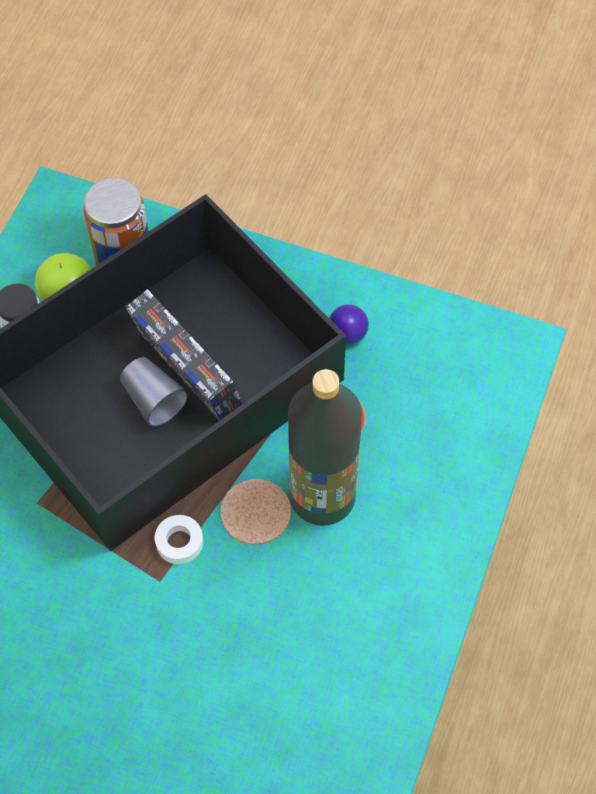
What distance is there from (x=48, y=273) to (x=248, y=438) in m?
0.37

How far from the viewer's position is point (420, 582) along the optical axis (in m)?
1.78

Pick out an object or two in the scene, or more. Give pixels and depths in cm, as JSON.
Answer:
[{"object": "bottle", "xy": [323, 450], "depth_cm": 162.5}]

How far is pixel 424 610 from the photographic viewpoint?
176.5 cm

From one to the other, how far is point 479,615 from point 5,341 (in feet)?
3.98

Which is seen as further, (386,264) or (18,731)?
(386,264)

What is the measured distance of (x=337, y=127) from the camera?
324.0 cm

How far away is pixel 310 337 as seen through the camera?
1911 millimetres

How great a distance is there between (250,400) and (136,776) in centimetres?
48.3

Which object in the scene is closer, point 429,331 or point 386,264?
point 429,331

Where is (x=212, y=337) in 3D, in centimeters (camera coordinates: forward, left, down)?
(195.6, 12.1, -8.4)

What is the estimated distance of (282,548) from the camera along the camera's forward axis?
1806mm

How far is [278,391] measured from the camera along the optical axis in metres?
1.80

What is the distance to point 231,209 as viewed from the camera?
3.13m

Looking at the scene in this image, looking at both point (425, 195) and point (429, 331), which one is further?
point (425, 195)

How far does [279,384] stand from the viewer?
5.864 feet

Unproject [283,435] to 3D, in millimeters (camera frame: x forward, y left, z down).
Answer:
(1885, 20, 52)

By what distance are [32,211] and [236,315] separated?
0.36 m
